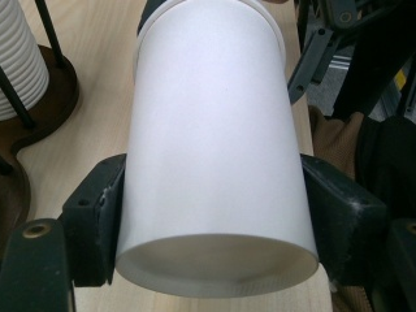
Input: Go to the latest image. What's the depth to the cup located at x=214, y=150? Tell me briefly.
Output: Looks like 6.5cm.
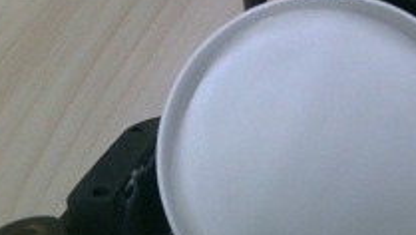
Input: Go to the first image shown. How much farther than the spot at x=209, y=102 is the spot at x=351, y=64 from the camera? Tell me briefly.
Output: The gap is 34.3cm.
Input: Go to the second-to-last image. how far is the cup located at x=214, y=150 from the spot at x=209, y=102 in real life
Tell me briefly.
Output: Roughly 1.4cm.
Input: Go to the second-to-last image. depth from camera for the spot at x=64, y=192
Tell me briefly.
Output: 18.5cm.
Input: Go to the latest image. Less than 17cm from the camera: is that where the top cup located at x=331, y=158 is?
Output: Yes
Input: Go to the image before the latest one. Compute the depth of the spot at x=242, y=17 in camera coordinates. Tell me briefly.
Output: Estimated at 9.1cm.
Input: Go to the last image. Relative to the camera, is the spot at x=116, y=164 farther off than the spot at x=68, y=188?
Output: No
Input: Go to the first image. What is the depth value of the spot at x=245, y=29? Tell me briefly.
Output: Somewhere near 8.9cm.
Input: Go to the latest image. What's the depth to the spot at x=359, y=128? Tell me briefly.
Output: It's roughly 7.3cm from the lens.
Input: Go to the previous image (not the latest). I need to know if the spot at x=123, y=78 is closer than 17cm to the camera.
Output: No
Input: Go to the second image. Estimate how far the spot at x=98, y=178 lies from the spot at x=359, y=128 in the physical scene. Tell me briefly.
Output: I get 4.6cm.
